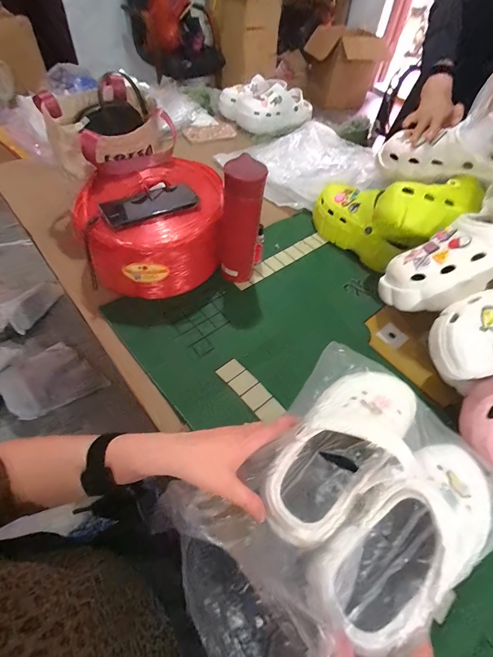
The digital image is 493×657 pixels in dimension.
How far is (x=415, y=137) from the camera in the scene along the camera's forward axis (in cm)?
60.7

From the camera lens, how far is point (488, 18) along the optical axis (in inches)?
28.36

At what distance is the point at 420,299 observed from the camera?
1.715ft

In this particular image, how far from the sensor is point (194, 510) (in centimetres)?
35.7

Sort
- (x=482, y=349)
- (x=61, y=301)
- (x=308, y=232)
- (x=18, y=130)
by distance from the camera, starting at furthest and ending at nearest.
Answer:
(x=61, y=301) > (x=18, y=130) > (x=308, y=232) > (x=482, y=349)

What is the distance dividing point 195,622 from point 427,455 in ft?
0.999

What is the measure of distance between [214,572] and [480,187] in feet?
2.329

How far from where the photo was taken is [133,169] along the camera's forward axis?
643 millimetres

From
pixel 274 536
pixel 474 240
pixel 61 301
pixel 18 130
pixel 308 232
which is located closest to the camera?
pixel 274 536

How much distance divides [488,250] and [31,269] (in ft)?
6.174

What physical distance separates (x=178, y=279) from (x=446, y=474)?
18.95 inches

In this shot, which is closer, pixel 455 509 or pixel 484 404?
pixel 455 509

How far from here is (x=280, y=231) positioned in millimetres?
773

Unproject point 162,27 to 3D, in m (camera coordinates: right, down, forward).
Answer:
(-0.525, -1.877, 2.043)

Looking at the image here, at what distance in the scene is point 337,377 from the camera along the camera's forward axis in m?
0.444

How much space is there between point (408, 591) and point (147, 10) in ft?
8.763

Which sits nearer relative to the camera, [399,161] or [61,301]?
[399,161]

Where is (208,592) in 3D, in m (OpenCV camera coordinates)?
(-0.041, 0.288, 0.357)

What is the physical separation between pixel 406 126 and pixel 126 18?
2.101m

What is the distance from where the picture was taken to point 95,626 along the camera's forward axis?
0.781 feet

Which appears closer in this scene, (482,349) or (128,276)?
(482,349)

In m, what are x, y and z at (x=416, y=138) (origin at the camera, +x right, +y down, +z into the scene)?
(0.316, -0.353, 0.607)

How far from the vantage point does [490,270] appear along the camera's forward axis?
483mm
